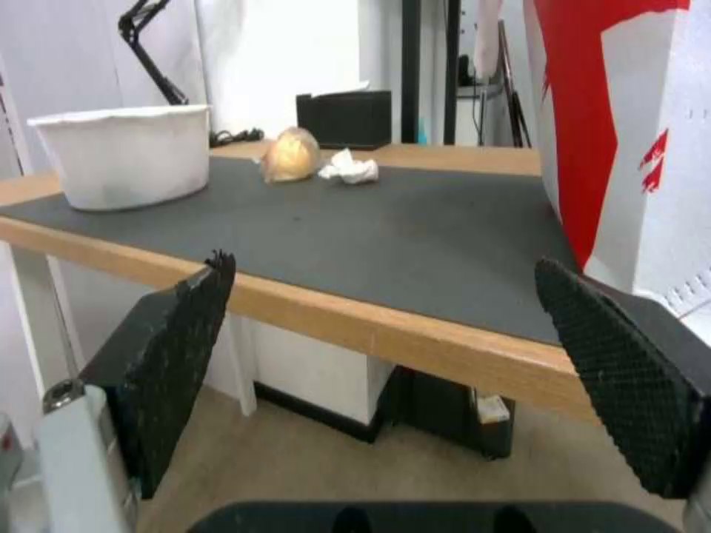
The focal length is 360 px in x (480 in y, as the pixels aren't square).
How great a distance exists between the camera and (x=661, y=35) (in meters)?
0.173

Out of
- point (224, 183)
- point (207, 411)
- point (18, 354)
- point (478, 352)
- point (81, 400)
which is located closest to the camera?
point (81, 400)

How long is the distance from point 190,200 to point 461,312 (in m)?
0.428

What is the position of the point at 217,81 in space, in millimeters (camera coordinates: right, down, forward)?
(-434, -431, 1122)

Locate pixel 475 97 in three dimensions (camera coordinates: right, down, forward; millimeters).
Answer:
(628, -664, 1893)

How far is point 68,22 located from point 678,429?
149.5 centimetres

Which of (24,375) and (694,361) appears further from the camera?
(24,375)

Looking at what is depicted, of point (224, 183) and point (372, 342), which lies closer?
point (372, 342)

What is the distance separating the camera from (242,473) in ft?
3.950

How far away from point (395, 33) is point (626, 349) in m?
1.138

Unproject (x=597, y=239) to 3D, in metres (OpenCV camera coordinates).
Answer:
(0.145, -0.012, 0.215)

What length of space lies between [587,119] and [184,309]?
0.745 ft

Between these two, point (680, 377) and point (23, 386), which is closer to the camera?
point (680, 377)

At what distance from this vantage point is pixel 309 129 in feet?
2.833

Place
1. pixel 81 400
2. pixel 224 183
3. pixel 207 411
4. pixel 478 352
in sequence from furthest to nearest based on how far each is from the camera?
pixel 207 411, pixel 224 183, pixel 478 352, pixel 81 400

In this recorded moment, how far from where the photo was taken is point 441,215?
1.277 feet

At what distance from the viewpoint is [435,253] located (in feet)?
1.006

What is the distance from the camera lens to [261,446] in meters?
1.286

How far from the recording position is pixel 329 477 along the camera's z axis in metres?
1.179

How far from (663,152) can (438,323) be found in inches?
5.19

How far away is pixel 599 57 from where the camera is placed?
195mm

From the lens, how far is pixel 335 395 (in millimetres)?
1253

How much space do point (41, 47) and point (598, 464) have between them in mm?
1918
